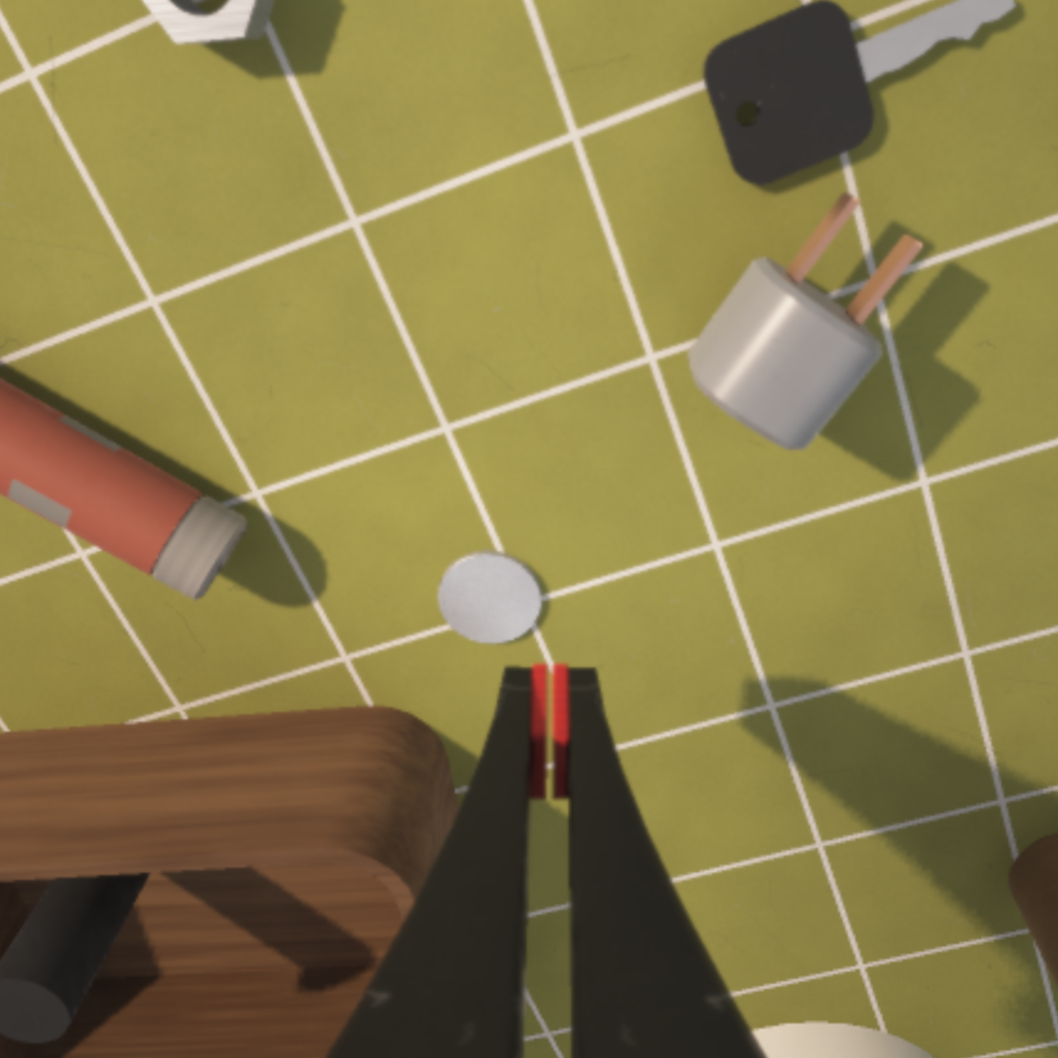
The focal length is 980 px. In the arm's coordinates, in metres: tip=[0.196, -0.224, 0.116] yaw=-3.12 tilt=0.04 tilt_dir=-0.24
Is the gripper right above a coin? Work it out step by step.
Coin: pixel (490, 596)
Going straight down, the gripper lands at: (559, 563)
Error right in the image ≈ -0.014 m
Error up in the image ≈ -0.008 m
Image right, in the arm's axes = (cos(yaw), sin(yaw)) = (cos(-3.12), sin(-3.12)) = (-1.000, -0.022)
Image up, in the arm's axes = (-sin(yaw), cos(yaw)) = (0.022, -1.000)
Move = error right × image right + error up × image up = -0.014 × (-1.000, -0.022) + (-0.008) × (0.022, -1.000) = (0.014, 0.008) m
Goal = tip + move = (0.196, -0.224) + (0.014, 0.008) = (0.210, -0.216) m
Distance to move = √(0.014² + 0.008²) = 0.016 m
Lined up (within 0.02 m)? 0.016 < 0.02, so yes
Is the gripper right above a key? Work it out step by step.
Key: pixel (819, 80)
Going straight down, the gripper lands at: (559, 563)
Error right in the image ≈ 0.041 m
Error up in the image ≈ 0.092 m
Image right, in the arm's axes = (cos(yaw), sin(yaw)) = (cos(-3.12), sin(-3.12)) = (-1.000, -0.022)
Image up, in the arm's axes = (-sin(yaw), cos(yaw)) = (0.022, -1.000)
Move = error right × image right + error up × image up = 0.041 × (-1.000, -0.022) + 0.092 × (0.022, -1.000) = (-0.039, -0.093) m
Goal = tip + move = (0.196, -0.224) + (-0.039, -0.093) = (0.157, -0.317) m
Distance to move = √((-0.039)² + (-0.093)²) = 0.101 m
Lined up (within 0.02 m)? 0.101 ≥ 0.02, so no
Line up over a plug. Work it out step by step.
Plug: pixel (792, 339)
Going straight down, the gripper lands at: (559, 563)
Error right in the image ≈ 0.036 m
Error up in the image ≈ 0.055 m
Image right, in the arm's axes = (cos(yaw), sin(yaw)) = (cos(-3.12), sin(-3.12)) = (-1.000, -0.022)
Image up, in the arm's axes = (-sin(yaw), cos(yaw)) = (0.022, -1.000)
Move = error right × image right + error up × image up = 0.036 × (-1.000, -0.022) + 0.055 × (0.022, -1.000) = (-0.035, -0.056) m
Goal = tip + move = (0.196, -0.224) + (-0.035, -0.056) = (0.161, -0.280) m
Distance to move = √((-0.035)² + (-0.056)²) = 0.066 m
Already lined up (within 0.02 m)? 0.066 ≥ 0.02, so no
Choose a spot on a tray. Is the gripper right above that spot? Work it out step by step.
Tray: pixel (189, 935)
Going straight down, the gripper lands at: (559, 563)
Error right in the image ≈ -0.091 m
Error up in the image ≈ -0.109 m
Image right, in the arm's axes = (cos(yaw), sin(yaw)) = (cos(-3.12), sin(-3.12)) = (-1.000, -0.022)
Image up, in the arm's axes = (-sin(yaw), cos(yaw)) = (0.022, -1.000)
Move = error right × image right + error up × image up = -0.091 × (-1.000, -0.022) + (-0.109) × (0.022, -1.000) = (0.089, 0.111) m
Goal = tip + move = (0.196, -0.224) + (0.089, 0.111) = (0.285, -0.113) m
Distance to move = √(0.089² + 0.111²) = 0.142 m
Lined up (within 0.02 m)? 0.142 ≥ 0.02, so no
